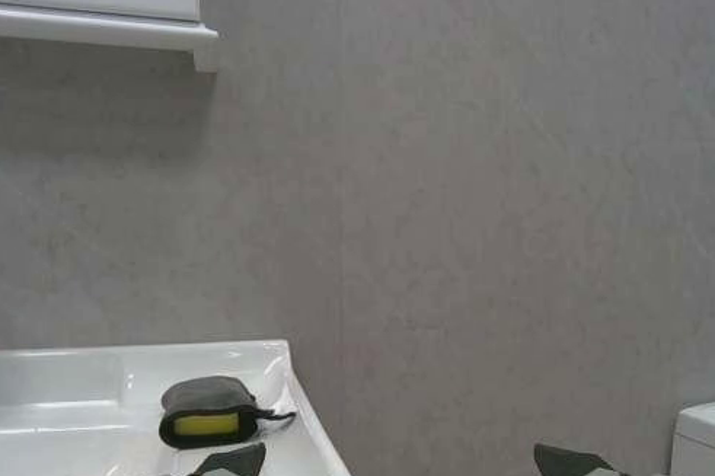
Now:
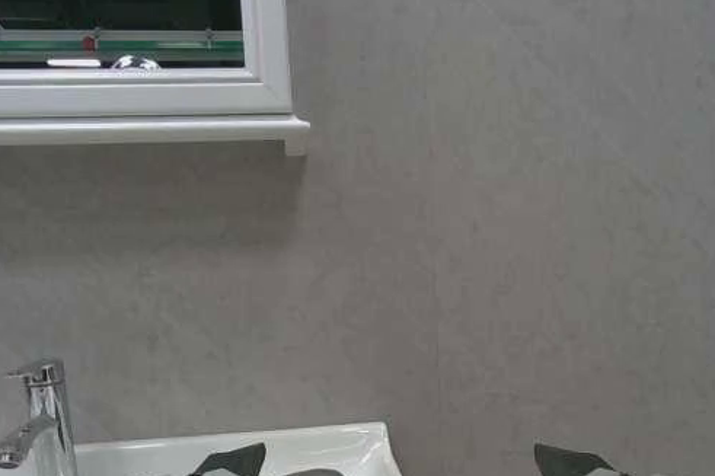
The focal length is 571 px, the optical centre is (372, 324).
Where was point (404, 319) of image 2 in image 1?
[309, 242]
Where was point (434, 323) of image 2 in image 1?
[339, 248]
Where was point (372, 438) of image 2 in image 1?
[273, 353]
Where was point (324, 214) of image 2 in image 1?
[233, 133]
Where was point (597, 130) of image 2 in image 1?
[499, 73]
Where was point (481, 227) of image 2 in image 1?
[386, 158]
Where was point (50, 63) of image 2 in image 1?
out of view
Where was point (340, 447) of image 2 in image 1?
[241, 358]
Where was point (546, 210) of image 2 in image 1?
[448, 146]
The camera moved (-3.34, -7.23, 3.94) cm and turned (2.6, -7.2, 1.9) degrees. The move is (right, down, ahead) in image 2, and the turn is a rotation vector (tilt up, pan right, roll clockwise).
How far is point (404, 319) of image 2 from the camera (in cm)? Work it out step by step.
Match in image 1: (309, 242)
Lens distortion: small
With the camera's turn undone = (309, 242) rotated by (-2.6, 7.2, -1.9) degrees = (379, 270)
Disparity in y = 270 - 319 = -49 px
Pixels from centre = 270 - 324 = -54 px
Depth = (focal length × move down - pixels from centre × move ahead) / disparity = (571 × (-7.23) - (-54) × 3.94) / (-49) = (-4128.33 - (-212.76)) / (-49) = -3915.57 / (-49) = 79.9 cm
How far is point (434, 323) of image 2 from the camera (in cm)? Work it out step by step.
Match in image 1: (339, 248)
Lens distortion: small
With the camera's turn undone = (339, 248) rotated by (-2.6, 7.2, -1.9) degrees = (409, 274)
Disparity in y = 274 - 323 = -49 px
Pixels from centre = 274 - 324 = -50 px
Depth = (focal length × move down - pixels from centre × move ahead) / disparity = (571 × (-7.23) - (-50) × 3.94) / (-49) = (-4128.33 - (-197)) / (-49) = -3931.33 / (-49) = 80.2 cm
